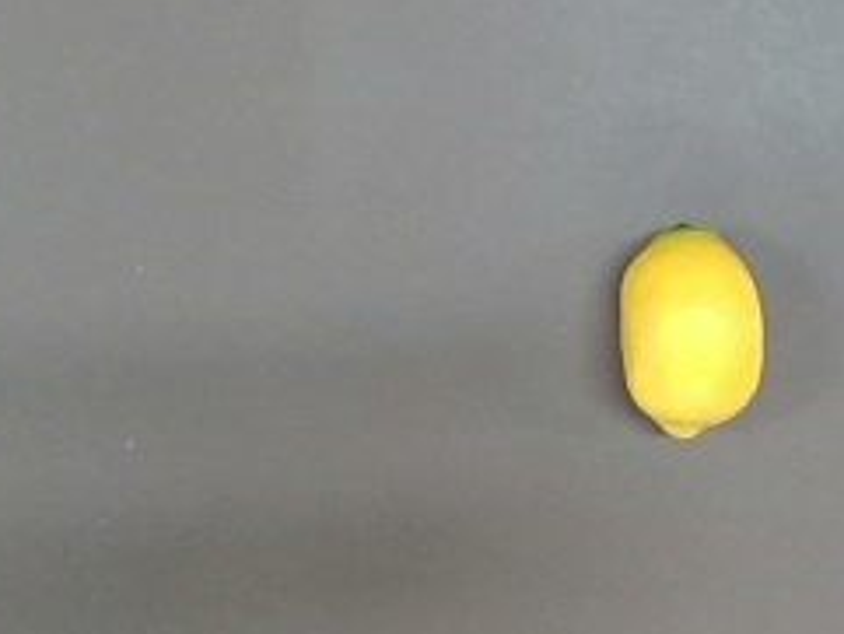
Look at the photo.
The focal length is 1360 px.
The estimate for the length of the lemon is 0.089 meters.
The true width of the lemon is 0.062 meters.
Measured from the camera, the lemon is 0.553 meters away.
